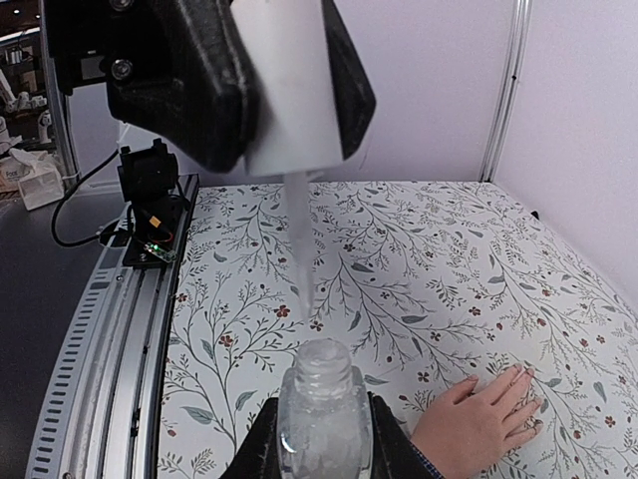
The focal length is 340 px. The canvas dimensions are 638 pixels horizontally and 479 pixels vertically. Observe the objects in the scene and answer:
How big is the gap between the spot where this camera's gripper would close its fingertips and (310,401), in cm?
3.1

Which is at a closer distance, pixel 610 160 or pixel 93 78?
pixel 93 78

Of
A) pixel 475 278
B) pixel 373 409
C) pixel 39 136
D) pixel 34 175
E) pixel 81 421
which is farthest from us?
pixel 39 136

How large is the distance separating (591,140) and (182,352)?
774 millimetres

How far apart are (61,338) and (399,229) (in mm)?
530

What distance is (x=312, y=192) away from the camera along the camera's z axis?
65.9 cm

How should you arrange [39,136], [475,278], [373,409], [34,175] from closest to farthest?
[373,409] < [475,278] < [34,175] < [39,136]

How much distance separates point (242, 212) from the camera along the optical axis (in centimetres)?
58.2

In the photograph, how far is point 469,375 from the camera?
32.6 centimetres

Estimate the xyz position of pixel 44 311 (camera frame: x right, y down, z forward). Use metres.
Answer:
(-0.367, 0.098, 0.341)

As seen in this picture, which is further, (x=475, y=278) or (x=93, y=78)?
(x=475, y=278)

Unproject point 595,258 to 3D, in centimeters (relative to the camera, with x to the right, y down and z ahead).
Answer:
(54.5, 4.2, 51.9)

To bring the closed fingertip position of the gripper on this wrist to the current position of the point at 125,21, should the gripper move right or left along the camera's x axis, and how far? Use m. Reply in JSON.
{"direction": "left", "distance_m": 0.055}

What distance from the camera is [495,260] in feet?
1.660

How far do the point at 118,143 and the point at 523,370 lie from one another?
1.868 ft

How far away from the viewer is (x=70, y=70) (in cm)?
8.6

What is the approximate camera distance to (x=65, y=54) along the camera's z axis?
0.259 ft

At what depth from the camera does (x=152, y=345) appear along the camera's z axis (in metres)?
0.330

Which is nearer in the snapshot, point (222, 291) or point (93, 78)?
point (93, 78)

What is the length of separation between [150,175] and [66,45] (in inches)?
14.88

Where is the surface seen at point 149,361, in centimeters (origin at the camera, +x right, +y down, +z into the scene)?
(-18.1, 13.1, 31.2)

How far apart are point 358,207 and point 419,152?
0.892 feet

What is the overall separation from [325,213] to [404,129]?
309 mm

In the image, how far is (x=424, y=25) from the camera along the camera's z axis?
23.85 inches

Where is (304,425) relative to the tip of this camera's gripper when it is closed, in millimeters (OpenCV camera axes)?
(-5, -13, -30)

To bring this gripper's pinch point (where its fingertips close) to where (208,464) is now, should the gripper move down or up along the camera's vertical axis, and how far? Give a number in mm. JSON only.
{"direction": "down", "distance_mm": 140}

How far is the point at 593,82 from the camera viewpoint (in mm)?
469
